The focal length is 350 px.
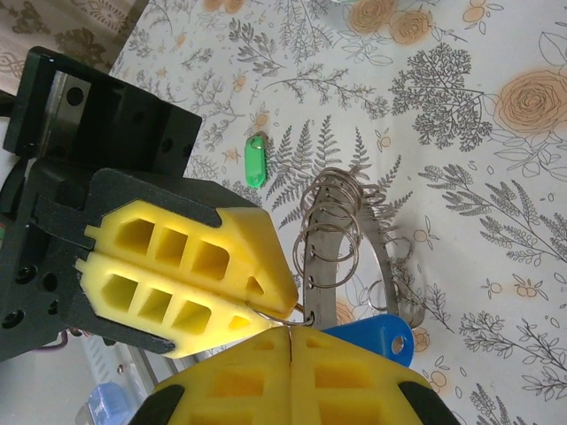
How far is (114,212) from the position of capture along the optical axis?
102 mm

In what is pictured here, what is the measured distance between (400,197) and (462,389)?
122 mm

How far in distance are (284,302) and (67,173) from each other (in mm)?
79

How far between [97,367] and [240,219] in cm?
40.0

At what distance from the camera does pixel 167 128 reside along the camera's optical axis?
143 millimetres

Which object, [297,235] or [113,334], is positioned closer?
[113,334]

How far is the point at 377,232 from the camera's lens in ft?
0.798

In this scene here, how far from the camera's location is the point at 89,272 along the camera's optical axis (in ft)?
0.345

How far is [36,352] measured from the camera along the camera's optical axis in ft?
1.585

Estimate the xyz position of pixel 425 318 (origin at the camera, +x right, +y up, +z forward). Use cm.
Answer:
(8.8, -6.7, 21.6)

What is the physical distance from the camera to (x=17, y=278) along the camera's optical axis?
0.364ft

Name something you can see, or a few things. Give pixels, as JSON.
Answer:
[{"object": "keyring", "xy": [383, 258]}, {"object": "blue key", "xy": [376, 338]}]

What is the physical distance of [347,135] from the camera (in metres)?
0.272

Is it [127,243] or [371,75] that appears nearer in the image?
[127,243]

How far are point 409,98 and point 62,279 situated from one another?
236 mm

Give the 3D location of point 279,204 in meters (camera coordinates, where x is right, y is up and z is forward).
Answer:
(-0.006, 0.007, 0.296)

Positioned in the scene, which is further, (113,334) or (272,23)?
(272,23)

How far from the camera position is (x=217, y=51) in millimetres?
382
